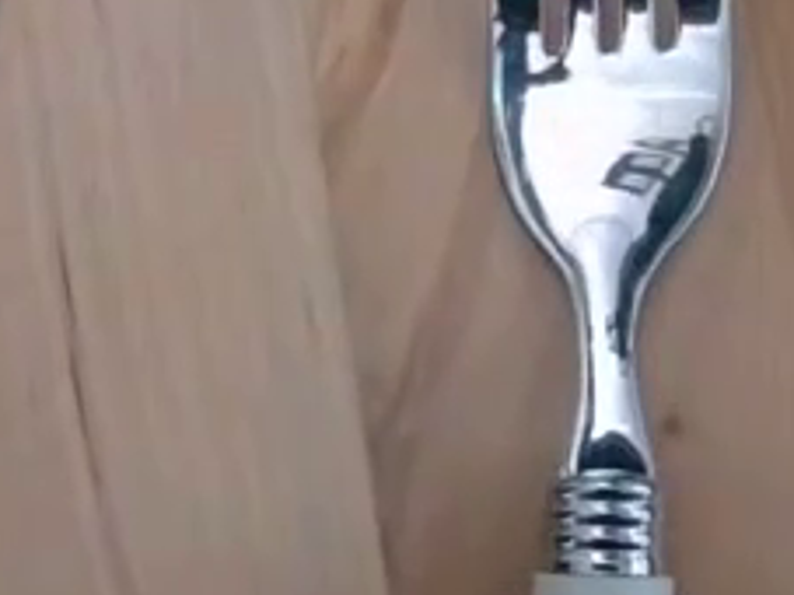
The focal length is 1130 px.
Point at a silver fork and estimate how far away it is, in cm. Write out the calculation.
Location: (610, 117)
Edge pixels: (512, 199), (704, 199)
Size in the image = 704 - 512 = 192 px
Physical size: about 1.6 cm
Depth = focal length * physical size / size in the image = 1130 * 1.6 / 192 = 9.4 cm
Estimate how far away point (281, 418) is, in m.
0.098
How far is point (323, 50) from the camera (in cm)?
9.9
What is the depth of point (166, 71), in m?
0.099
